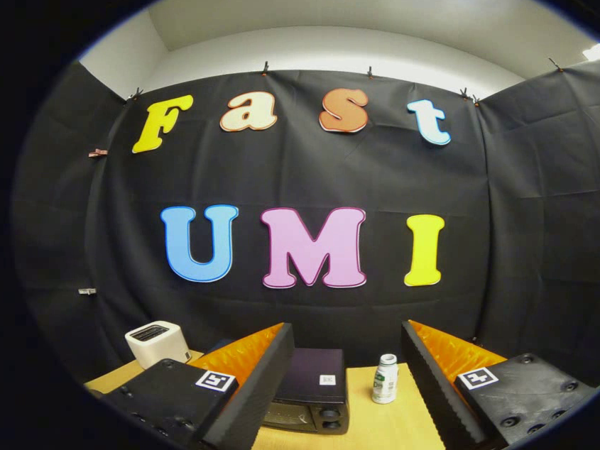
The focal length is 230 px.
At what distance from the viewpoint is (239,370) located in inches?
3.37

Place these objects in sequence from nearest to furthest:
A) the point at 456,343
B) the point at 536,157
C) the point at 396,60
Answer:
the point at 456,343, the point at 536,157, the point at 396,60

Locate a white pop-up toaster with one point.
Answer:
(157, 342)

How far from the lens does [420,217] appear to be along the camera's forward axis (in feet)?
2.567

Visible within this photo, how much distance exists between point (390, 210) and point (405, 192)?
4.11 inches

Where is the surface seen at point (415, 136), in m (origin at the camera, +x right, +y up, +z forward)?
(0.462, 0.432, 0.817)

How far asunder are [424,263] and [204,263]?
83.1 centimetres

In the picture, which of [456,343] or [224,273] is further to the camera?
[224,273]

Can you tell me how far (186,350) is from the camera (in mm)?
672

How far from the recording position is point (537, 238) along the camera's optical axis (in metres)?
0.527

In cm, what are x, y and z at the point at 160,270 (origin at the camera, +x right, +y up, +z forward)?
(-59.6, -20.6, 83.2)

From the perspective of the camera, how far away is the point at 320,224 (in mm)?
806

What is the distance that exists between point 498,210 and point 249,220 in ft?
3.369

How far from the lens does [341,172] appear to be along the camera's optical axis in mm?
819

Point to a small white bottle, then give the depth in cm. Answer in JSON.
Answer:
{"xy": [385, 379], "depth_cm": 38.4}

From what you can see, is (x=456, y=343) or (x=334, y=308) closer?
(x=456, y=343)

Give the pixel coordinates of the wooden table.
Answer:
[380, 434]

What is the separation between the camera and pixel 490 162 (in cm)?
77.0

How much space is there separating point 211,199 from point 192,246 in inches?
8.44

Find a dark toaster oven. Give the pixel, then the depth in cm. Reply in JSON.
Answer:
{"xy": [309, 392], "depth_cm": 32.0}

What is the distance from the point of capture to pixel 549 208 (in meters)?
0.476
